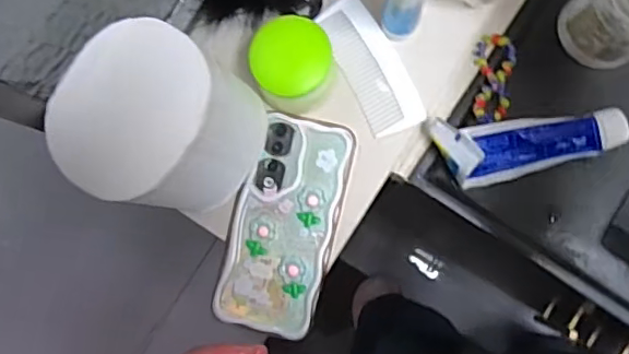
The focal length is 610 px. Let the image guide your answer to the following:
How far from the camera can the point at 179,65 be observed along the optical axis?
0.351m

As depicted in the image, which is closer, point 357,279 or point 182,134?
point 182,134

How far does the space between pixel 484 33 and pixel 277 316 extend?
0.316 m

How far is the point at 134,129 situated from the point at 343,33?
199 millimetres

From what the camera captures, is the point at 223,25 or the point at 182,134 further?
the point at 223,25

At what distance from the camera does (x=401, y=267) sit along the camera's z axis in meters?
1.761

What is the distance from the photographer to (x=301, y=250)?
0.463 meters

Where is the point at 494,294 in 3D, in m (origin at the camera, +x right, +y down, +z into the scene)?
(0.417, 0.273, 1.430)

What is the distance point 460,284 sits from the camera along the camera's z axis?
4.771 feet

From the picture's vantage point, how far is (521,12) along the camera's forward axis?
0.565 metres

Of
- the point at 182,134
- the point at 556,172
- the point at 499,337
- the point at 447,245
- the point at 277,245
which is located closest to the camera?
the point at 182,134

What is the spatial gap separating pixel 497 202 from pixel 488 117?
0.256 feet

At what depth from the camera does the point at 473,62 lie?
0.558 meters

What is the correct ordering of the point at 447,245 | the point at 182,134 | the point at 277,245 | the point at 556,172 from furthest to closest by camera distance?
the point at 447,245 → the point at 556,172 → the point at 277,245 → the point at 182,134

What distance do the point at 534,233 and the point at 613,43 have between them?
0.176 meters

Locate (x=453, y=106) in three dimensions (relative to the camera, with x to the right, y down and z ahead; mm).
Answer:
(126, -64, 554)

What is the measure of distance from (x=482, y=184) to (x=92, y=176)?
33.3 cm

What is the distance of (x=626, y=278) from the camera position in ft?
1.789

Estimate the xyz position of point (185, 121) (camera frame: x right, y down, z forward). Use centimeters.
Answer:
(-7.5, -3.2, 35.1)

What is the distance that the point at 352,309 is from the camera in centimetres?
129.1

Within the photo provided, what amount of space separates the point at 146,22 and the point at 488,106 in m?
0.321

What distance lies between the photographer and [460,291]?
4.657 ft
